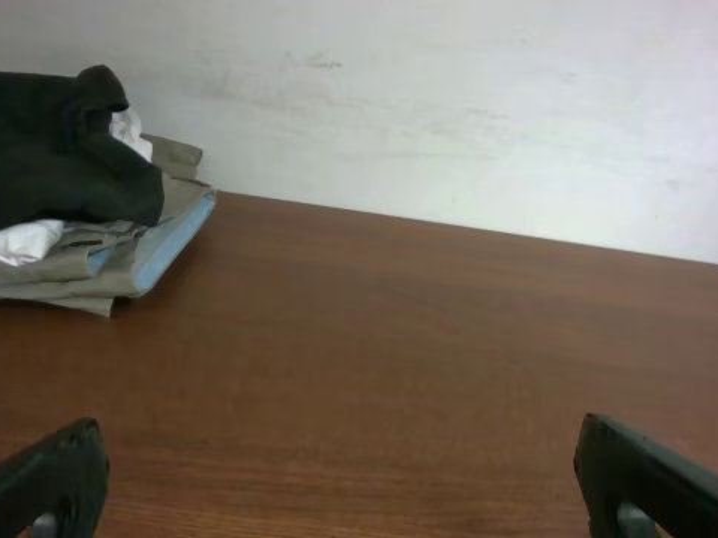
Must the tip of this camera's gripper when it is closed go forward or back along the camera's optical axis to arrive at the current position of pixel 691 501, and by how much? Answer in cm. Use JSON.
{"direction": "back", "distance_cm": 2.9}

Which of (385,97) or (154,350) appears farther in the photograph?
(385,97)

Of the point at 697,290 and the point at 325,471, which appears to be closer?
the point at 325,471

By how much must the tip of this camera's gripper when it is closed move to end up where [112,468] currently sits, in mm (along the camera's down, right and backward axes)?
(79, -135, -173)

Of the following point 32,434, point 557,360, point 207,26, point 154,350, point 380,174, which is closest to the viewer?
point 32,434

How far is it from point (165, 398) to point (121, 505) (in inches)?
3.07

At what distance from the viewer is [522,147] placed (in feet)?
1.96

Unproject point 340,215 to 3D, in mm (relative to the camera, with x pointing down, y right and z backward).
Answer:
(-67, -25, -618)

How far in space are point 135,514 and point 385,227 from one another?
42.9 cm

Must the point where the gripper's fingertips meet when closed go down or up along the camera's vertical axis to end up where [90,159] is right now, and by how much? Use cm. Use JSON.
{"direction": "up", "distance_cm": 12.6}

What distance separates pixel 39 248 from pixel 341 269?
267 mm

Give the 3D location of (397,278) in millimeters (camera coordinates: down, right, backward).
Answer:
(10, 39, -505)

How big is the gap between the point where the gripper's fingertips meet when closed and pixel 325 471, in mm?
215

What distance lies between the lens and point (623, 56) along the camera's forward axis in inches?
21.55

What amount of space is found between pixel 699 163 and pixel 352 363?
20.60 inches

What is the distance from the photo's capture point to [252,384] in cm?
34.2

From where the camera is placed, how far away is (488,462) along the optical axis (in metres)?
0.32

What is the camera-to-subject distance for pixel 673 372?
0.44 meters

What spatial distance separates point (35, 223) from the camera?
364 mm

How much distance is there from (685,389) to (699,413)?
1.13 inches

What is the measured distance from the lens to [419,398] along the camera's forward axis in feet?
1.18

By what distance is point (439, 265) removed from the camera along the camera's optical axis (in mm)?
543

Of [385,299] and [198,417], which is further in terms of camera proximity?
[385,299]

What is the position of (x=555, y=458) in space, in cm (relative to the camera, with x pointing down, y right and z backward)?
(12.8, 13.2, -32.9)

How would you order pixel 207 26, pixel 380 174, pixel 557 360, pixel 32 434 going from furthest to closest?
pixel 380 174
pixel 207 26
pixel 557 360
pixel 32 434

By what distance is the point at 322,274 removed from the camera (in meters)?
0.49

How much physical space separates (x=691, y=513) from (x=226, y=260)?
1.486ft
